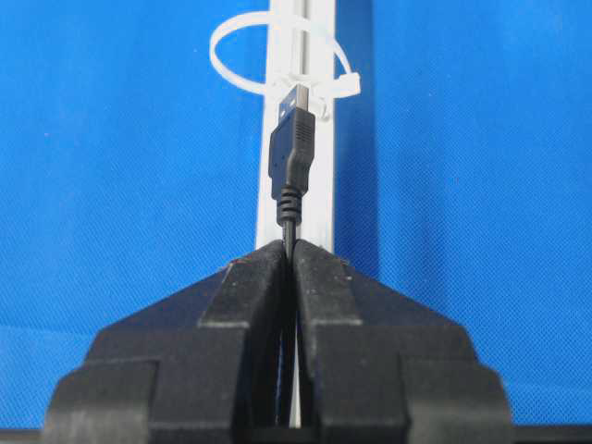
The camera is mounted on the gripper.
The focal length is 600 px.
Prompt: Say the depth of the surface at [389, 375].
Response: 7.1 centimetres.

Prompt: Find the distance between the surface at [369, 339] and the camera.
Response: Estimated at 7.7 centimetres.

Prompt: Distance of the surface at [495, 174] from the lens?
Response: 27.4 centimetres, roughly.

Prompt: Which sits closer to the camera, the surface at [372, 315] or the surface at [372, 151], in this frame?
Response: The surface at [372, 315] is closer to the camera.

